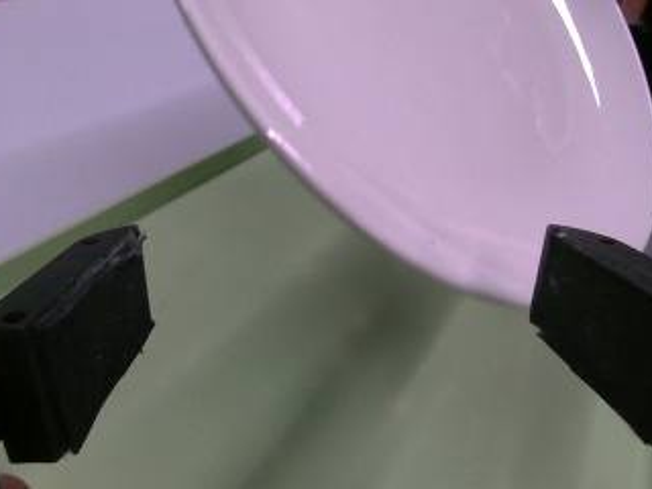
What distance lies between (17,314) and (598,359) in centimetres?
9.8

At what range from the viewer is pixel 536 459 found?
0.615ft

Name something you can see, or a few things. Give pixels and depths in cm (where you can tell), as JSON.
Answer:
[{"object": "tray", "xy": [306, 398], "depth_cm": 17.7}, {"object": "plate", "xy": [449, 123]}]

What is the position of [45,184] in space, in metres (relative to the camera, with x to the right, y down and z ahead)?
(-0.142, -0.030, 0.217)

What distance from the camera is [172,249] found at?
8.16 inches

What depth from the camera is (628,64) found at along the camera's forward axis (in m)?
0.221

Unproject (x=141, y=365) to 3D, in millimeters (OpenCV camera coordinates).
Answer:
(-71, 46, 166)

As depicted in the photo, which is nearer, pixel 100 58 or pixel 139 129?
pixel 139 129

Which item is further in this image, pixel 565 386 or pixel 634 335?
pixel 565 386

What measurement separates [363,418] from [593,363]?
0.365 ft

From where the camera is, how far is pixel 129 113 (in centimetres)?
27.4

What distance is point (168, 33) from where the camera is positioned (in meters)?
0.357

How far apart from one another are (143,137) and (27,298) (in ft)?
0.717

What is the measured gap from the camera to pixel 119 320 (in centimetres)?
8.2

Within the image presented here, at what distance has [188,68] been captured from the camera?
330 millimetres

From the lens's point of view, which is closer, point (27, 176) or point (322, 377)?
point (322, 377)

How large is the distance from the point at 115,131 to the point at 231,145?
71 mm

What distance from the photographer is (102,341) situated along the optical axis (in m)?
0.076
